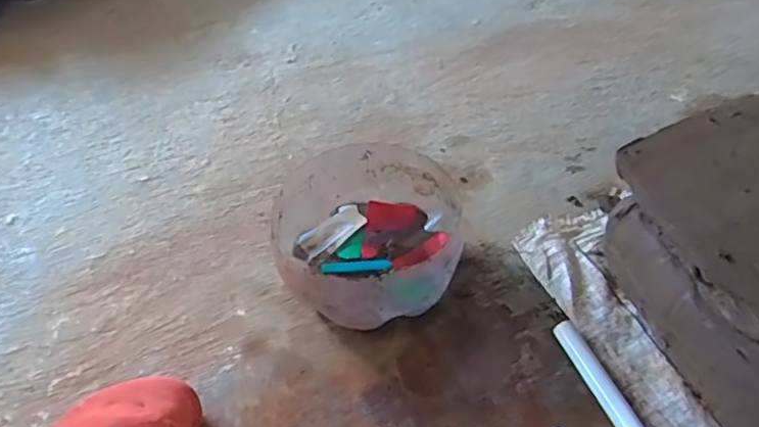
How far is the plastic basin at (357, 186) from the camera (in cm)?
79.9
